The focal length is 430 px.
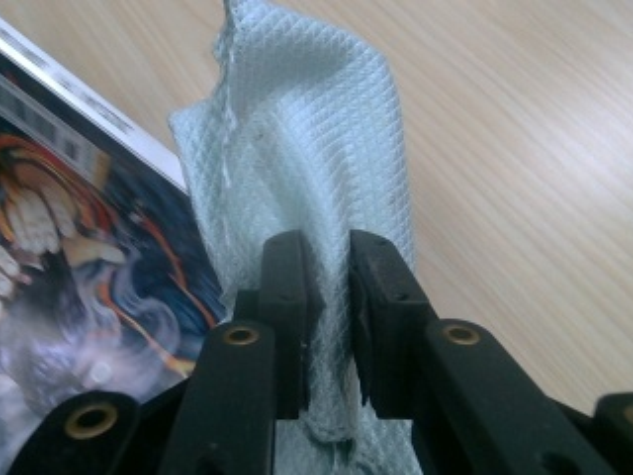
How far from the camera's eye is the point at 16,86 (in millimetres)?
107

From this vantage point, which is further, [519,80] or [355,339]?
[519,80]

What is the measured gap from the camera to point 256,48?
0.305ft

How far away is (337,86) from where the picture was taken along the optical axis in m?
0.107

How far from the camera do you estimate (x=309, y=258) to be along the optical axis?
0.096 m

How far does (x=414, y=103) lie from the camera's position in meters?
0.238

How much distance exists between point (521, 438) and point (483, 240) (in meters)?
0.168

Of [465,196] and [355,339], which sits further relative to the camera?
[465,196]

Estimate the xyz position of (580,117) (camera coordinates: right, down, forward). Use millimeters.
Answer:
(147, -67, 251)

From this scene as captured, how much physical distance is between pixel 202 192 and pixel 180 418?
0.057 m

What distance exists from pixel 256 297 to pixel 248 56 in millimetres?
52

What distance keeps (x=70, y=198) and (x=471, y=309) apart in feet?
0.541

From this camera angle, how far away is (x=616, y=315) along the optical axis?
200 mm

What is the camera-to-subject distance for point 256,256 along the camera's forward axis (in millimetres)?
103

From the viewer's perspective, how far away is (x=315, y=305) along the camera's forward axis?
90mm

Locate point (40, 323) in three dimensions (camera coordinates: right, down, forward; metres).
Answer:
(-0.103, 0.032, 0.153)

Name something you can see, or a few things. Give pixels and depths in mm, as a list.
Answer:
- pale cloth (311, 139): 102 mm

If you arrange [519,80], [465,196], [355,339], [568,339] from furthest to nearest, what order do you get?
1. [519,80]
2. [465,196]
3. [568,339]
4. [355,339]
